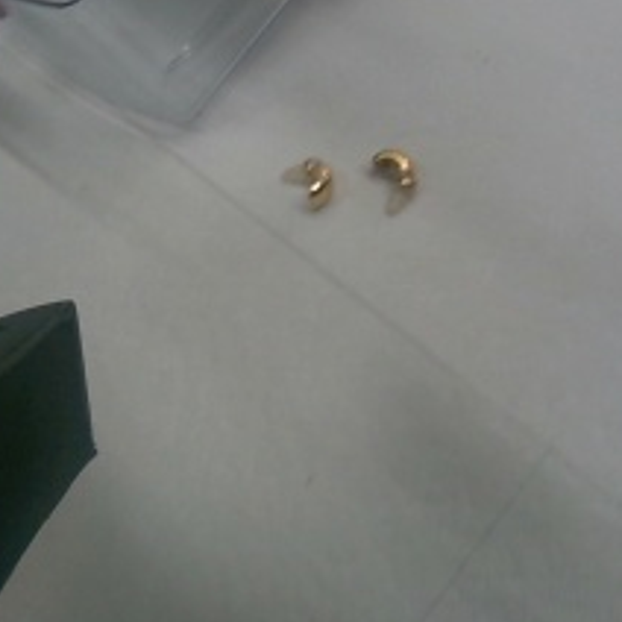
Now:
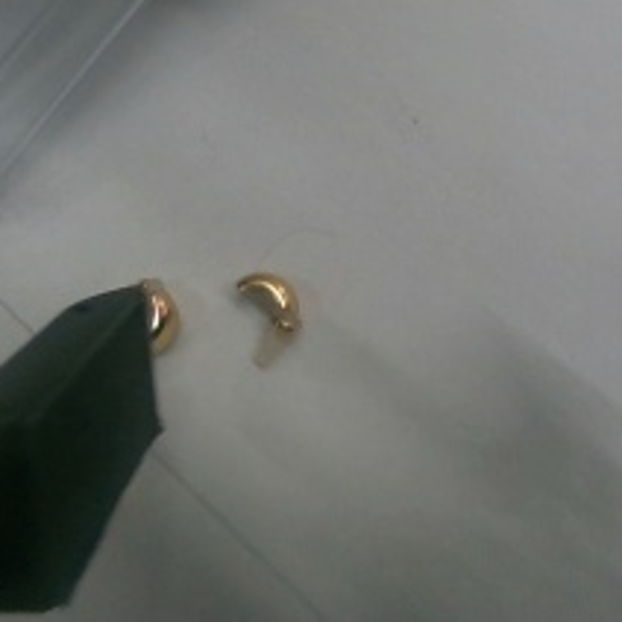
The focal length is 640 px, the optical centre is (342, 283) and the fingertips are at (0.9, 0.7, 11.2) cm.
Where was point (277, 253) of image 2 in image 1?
[397, 142]
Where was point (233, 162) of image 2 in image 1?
[361, 88]
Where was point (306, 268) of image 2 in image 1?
[417, 153]
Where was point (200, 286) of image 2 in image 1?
[345, 164]
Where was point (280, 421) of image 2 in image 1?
[406, 247]
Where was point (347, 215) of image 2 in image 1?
[444, 118]
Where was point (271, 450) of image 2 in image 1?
[401, 266]
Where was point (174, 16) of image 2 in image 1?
[312, 1]
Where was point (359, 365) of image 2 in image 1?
[459, 210]
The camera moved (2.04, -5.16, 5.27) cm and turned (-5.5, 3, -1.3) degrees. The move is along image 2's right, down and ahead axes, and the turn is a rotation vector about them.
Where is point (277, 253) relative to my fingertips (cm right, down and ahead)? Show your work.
Match in image 1: (397, 142)
Lens distortion: small
Corrected for the turn = (397, 142) rotated by (5.5, -3, 1.3) degrees = (368, 78)
Shift in y = 78 − 253 = -175 px
Pixels from centre = 78 − 283 = -205 px
Depth = (focal length × move down − pixels from centre × move ahead) ÷ shift = (640 × (-5.16) − (-205) × 5.27) ÷ (-175) = (-3302.4 − (-1080.35)) ÷ (-175) = -2222.05 ÷ (-175) = 12.7 cm
Right of the camera = (x − centre x) × depth ÷ focal length = (277 − 342) × 12.7 ÷ 640 = -1.3 cm
Down from the camera = (y − centre y) × depth ÷ focal length = (253 − 283) × 12.7 ÷ 640 = -0.6 cm
From the fingertips = (right, down, depth) − fingertips = (-1.3, -0.6, 12.7) − (0.9, 0.7, 11.2) = (-2.2, -1.3, 1.5) cm
If I closed now, would that point be between the fingertips? no
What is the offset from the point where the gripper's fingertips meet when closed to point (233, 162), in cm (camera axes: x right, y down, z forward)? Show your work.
Match in image 1: (361, 88)
Lens distortion: small
Corrected for the turn = (361, 88) rotated by (5.5, -3, 1.3) degrees = (333, 19)
Shift in y = 19 − 162 = -143 px
Pixels from centre = 19 − 283 = -264 px
Depth = (focal length × move down − pixels from centre × move ahead) ÷ shift = (640 × (-5.16) − (-264) × 5.27) ÷ (-143) = (-3302.4 − (-1391.28)) ÷ (-143) = -1911.12 ÷ (-143) = 13.4 cm
Right of the camera = (x − centre x) × depth ÷ focal length = (233 − 342) × 13.4 ÷ 640 = -2.3 cm
Down from the camera = (y − centre y) × depth ÷ focal length = (162 − 283) × 13.4 ÷ 640 = -2.5 cm
From the fingertips = (right, down, depth) − fingertips = (-2.3, -2.5, 13.4) − (0.9, 0.7, 11.2) = (-3.2, -3.2, 2.2) cm
If I closed now, would that point be between the fingertips? no
